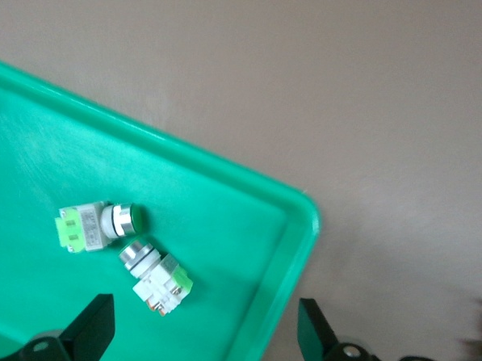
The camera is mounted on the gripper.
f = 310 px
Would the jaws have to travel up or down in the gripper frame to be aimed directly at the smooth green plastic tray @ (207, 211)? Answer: It's up.
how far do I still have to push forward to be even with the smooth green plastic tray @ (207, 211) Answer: About 11.7 cm along the axis.
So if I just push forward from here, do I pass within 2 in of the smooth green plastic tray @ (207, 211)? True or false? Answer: True
